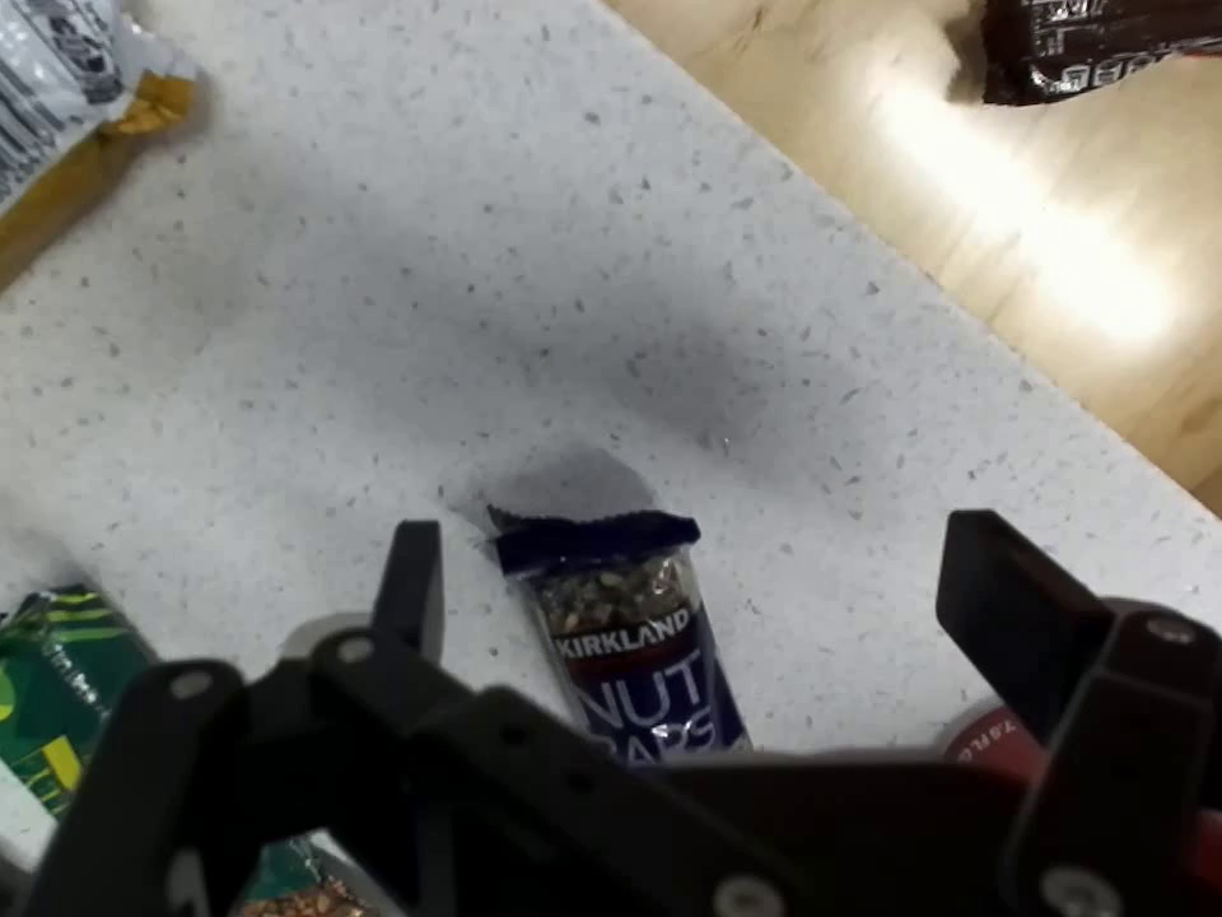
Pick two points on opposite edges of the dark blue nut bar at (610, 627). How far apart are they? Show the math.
Real span ≈ 3.6 cm
Edge pixels: (544, 643), (704, 605)
Span in the image = √((704 − 544)² + (643 − 605)²) = 164 px
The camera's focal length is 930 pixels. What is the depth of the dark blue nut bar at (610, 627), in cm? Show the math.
Depth = focal length × real span ÷ span in the image = 930 × 3.6 ÷ 164 = 20.4 cm
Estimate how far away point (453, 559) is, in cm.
21.7
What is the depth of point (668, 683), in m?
0.201
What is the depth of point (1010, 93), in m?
0.291
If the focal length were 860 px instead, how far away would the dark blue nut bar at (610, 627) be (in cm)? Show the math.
Depth = focal length × real span ÷ span in the image = 860 × 3.6 ÷ 164 = 18.9 cm
